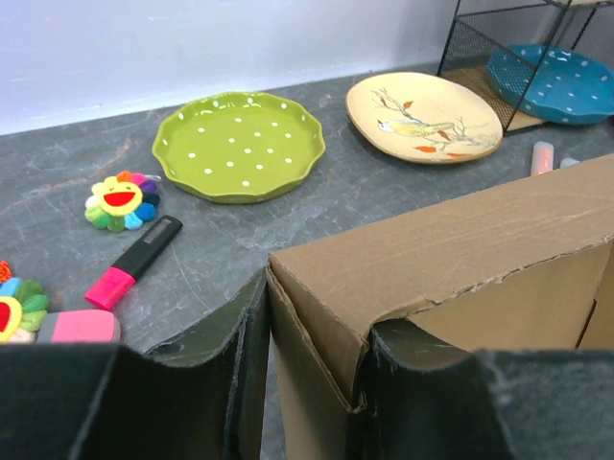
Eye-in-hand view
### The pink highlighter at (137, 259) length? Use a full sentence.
Physically, the pink highlighter at (137, 259) is about 0.10 m in length.

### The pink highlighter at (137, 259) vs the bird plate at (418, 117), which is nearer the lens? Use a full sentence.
When the pink highlighter at (137, 259) and the bird plate at (418, 117) are compared by distance to the camera, the closer is the pink highlighter.

